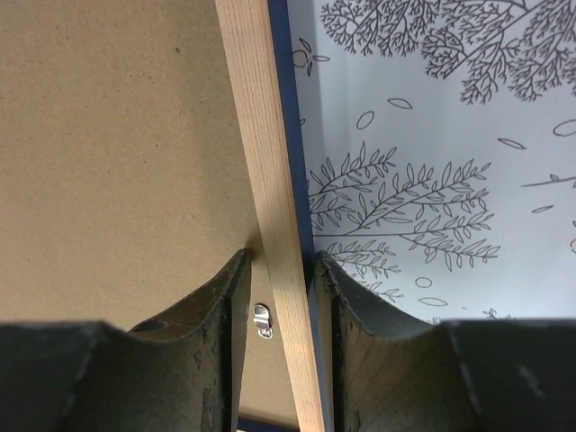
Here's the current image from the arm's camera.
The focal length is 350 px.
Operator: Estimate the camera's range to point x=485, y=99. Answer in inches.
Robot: About 4.2 inches.
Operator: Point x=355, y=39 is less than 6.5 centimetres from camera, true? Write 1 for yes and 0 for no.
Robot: 0
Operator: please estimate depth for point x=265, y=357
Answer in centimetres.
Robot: About 19.7 centimetres.
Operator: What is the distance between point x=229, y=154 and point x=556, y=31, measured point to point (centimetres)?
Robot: My estimate is 10.7 centimetres.
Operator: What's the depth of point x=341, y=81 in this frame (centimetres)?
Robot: Close to 11.5 centimetres.
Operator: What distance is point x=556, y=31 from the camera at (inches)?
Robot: 3.7 inches or so.
